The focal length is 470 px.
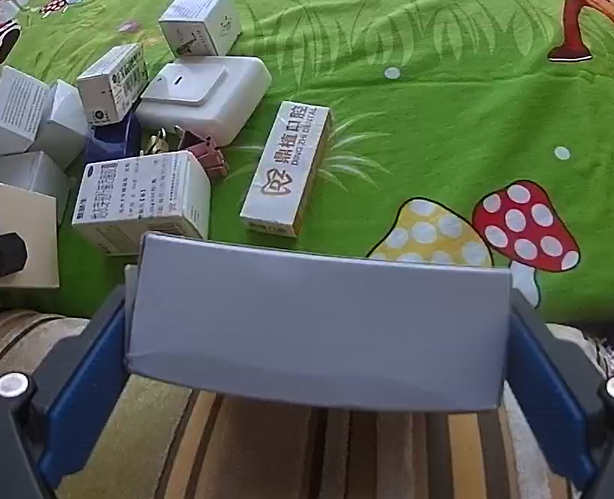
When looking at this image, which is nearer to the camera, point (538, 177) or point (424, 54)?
point (538, 177)

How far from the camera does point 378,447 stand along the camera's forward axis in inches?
5.31

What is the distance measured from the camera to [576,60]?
0.26 m

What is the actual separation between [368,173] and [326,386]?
17.7 cm

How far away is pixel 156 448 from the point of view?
0.464 feet

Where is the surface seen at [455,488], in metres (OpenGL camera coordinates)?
(0.042, -0.073, -0.121)

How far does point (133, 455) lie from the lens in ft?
0.46

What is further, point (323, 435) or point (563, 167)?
point (563, 167)

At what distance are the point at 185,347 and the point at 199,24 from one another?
249mm

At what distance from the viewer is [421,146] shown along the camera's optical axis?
0.845 feet

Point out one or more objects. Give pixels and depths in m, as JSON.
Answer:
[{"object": "grey box", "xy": [316, 321], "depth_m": 0.100}]

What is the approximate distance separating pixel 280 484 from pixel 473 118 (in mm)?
224

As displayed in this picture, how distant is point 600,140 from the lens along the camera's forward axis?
0.24 m

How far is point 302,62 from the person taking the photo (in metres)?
0.30

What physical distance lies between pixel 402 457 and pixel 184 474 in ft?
0.22

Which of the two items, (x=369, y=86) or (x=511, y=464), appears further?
(x=369, y=86)

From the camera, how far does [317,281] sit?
0.333ft

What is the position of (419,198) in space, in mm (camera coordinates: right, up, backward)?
(60, 26, -244)
